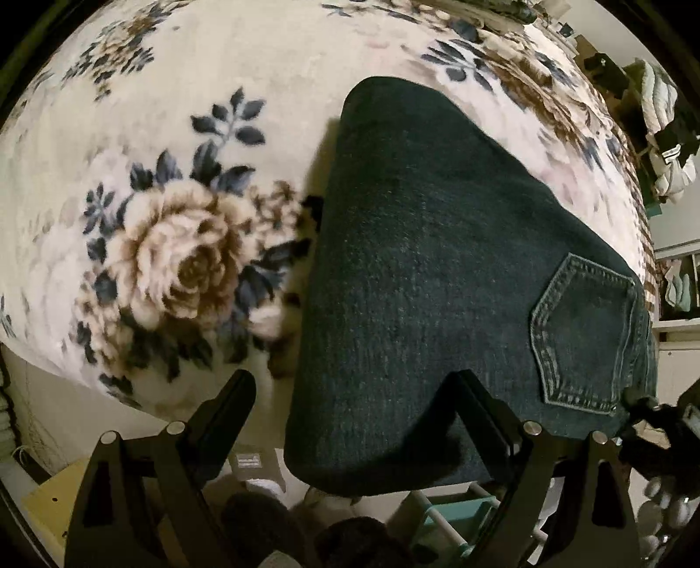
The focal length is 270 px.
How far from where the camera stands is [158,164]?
5.16 inches

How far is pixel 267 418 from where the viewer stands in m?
0.145

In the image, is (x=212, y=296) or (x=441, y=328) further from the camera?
(x=212, y=296)

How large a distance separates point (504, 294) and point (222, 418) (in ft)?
0.464

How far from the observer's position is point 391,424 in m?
0.097

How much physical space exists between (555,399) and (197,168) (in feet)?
0.891

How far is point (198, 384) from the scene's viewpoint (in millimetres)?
136

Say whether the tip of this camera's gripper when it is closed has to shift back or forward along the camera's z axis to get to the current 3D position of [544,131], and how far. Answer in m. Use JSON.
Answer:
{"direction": "forward", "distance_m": 0.044}

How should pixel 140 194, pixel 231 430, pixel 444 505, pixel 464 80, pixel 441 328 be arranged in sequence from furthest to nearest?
1. pixel 444 505
2. pixel 464 80
3. pixel 140 194
4. pixel 441 328
5. pixel 231 430

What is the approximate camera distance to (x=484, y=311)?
0.120 meters

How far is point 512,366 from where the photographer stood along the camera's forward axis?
0.401 ft

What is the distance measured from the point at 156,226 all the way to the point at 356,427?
0.541 feet

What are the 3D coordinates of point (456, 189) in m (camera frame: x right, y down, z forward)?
(0.052, -0.055, 0.126)

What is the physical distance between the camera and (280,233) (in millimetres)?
153

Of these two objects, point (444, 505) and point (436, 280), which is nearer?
point (436, 280)

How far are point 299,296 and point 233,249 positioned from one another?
0.161ft

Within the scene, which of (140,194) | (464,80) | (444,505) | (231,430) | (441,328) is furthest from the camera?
(444,505)

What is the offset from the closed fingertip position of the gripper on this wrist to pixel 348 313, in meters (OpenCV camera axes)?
(-0.003, -0.028, -0.028)

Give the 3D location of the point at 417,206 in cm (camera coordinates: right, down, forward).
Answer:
(2.7, -4.0, 11.5)

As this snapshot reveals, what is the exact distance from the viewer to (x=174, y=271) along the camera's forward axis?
136 mm

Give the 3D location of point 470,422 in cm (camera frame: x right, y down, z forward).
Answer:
(4.4, 4.9, 8.9)

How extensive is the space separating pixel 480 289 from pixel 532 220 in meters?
0.075

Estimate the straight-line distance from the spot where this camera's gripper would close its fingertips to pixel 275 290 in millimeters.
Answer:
63

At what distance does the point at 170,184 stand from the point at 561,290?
271 millimetres

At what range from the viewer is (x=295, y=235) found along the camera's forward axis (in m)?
0.155

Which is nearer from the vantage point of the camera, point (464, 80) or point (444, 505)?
point (464, 80)

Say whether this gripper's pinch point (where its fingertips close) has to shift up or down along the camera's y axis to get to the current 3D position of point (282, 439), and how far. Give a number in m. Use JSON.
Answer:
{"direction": "down", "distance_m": 0.057}
